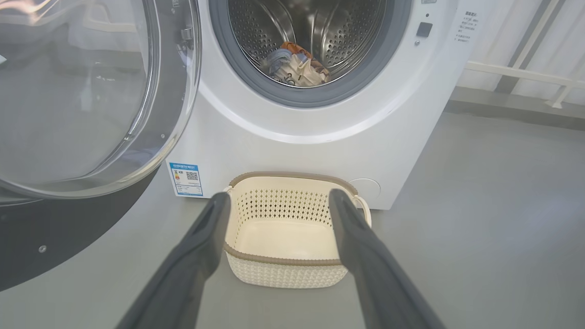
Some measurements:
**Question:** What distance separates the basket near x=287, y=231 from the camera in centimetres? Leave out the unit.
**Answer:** 60.3

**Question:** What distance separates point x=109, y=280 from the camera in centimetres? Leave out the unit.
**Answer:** 46.4

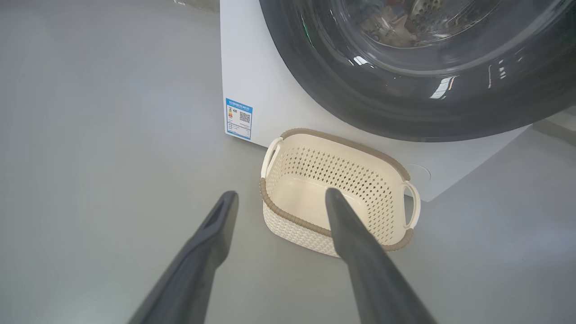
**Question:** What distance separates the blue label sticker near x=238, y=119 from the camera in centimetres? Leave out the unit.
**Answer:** 52.3

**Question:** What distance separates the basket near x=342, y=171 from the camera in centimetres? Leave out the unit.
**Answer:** 52.0

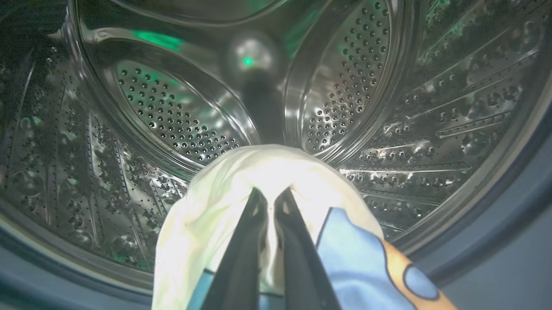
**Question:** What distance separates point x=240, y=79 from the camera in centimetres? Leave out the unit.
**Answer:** 33.0

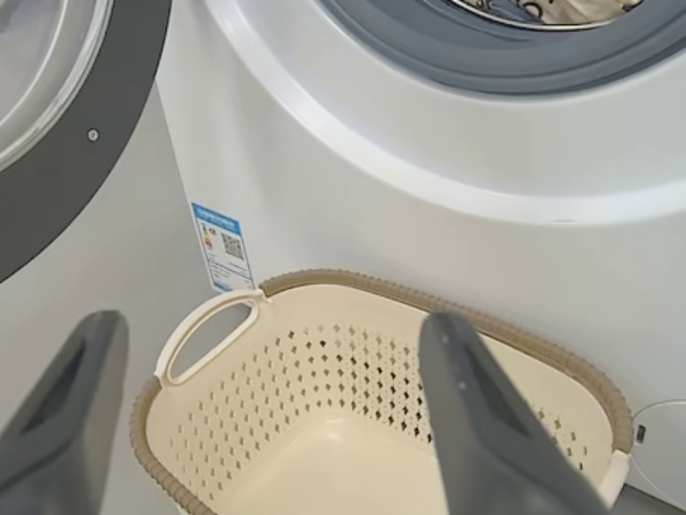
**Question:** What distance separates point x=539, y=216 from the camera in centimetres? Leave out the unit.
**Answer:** 44.6

